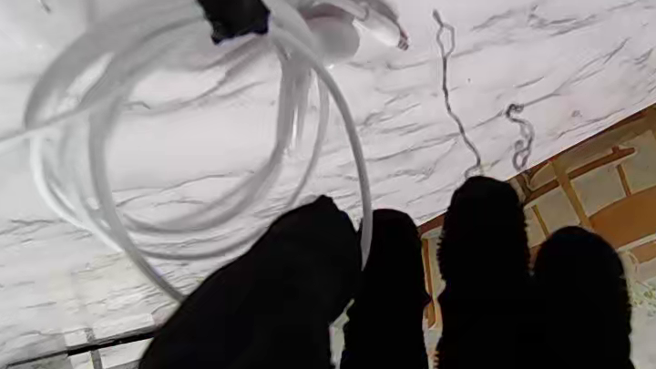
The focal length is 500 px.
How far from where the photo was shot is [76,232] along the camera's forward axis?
215 mm

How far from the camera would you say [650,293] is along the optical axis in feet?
1.86

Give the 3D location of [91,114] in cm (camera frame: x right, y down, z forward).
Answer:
(-6.1, -1.7, 14.3)

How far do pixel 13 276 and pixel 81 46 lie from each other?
16.3 centimetres

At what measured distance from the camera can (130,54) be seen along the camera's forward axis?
0.415 ft

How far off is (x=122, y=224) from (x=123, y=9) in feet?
0.41

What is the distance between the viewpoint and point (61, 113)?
0.452ft

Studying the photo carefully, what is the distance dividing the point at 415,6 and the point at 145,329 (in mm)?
460

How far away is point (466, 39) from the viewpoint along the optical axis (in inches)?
7.02

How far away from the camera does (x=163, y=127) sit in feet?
0.53

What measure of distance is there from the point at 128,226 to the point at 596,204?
23.93 inches

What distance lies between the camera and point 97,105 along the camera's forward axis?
5.51 inches

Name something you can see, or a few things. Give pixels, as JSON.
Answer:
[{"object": "black tie", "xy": [231, 1]}]

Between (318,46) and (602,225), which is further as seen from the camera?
(602,225)

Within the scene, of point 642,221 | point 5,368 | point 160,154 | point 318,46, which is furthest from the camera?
point 642,221

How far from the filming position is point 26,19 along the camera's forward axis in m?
0.11

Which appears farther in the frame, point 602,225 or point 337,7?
point 602,225

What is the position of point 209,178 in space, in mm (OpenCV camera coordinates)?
(-47, -1, 211)
